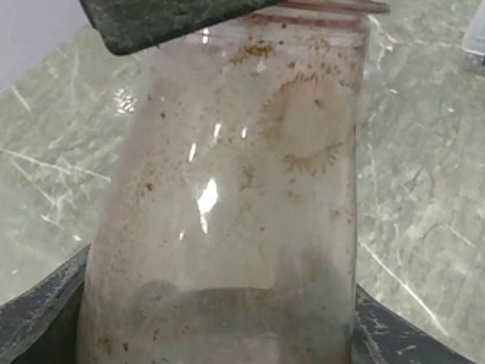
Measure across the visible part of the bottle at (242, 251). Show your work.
Actual span ≈ 4.1 cm
Endpoints: (96, 237), (354, 263)
Span in pixels = sqrt((354 - 96)^2 + (263 - 237)^2) = 259 px
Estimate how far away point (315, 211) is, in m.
0.092
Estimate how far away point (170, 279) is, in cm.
9.1
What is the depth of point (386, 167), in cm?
64.3
